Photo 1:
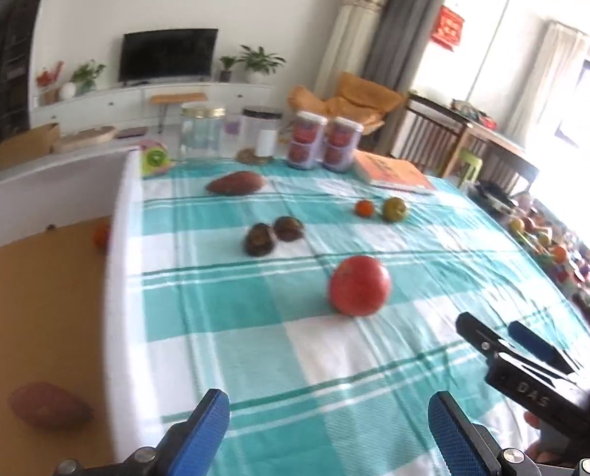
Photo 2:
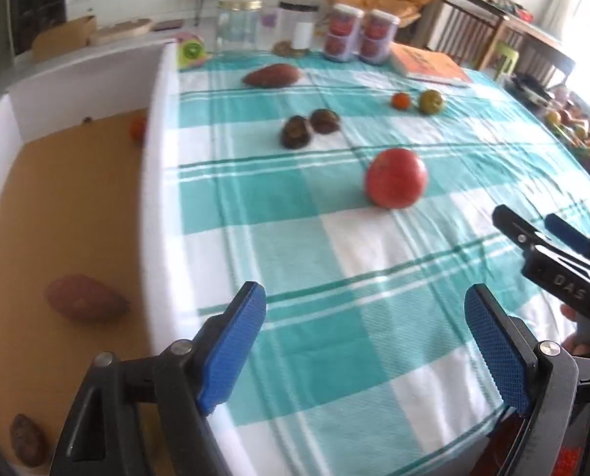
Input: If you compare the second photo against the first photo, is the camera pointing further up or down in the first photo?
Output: up
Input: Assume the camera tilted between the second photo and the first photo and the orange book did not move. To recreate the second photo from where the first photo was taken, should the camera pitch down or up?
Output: down
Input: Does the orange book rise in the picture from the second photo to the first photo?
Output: no
